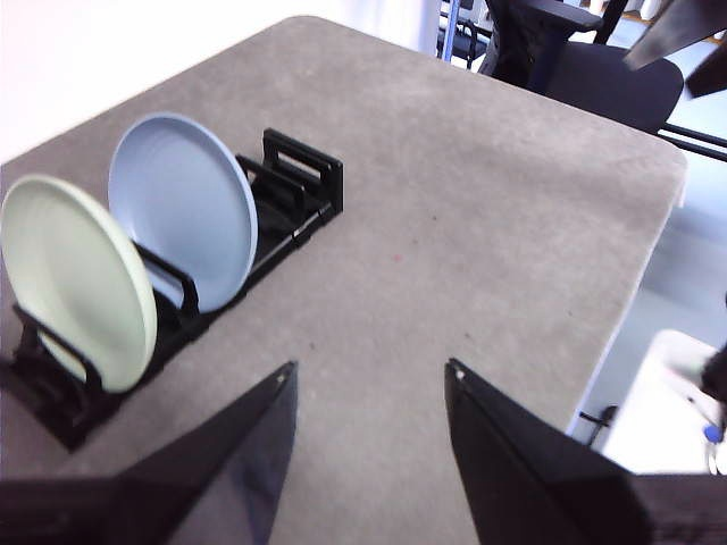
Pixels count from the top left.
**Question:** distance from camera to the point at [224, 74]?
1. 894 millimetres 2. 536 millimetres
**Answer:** 1

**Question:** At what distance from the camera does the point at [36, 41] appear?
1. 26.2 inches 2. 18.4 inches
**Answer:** 1

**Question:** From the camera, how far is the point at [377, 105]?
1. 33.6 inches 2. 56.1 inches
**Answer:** 1

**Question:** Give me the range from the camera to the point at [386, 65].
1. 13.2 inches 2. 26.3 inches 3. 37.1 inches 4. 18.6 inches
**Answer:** 3

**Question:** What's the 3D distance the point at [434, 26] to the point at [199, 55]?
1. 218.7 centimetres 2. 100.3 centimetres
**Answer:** 2

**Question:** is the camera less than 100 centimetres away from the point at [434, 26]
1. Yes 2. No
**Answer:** 2

